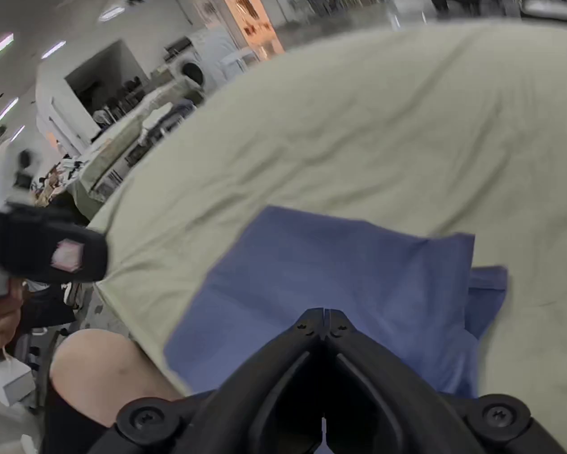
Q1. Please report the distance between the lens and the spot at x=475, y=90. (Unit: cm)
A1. 28 centimetres

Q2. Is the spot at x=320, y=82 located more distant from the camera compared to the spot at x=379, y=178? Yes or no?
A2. yes

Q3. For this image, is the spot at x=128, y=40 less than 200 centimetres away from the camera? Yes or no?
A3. no

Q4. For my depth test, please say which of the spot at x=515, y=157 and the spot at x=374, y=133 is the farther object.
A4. the spot at x=374, y=133

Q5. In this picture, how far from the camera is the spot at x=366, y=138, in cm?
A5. 32 centimetres

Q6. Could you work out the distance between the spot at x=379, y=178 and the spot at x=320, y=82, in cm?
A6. 40 centimetres

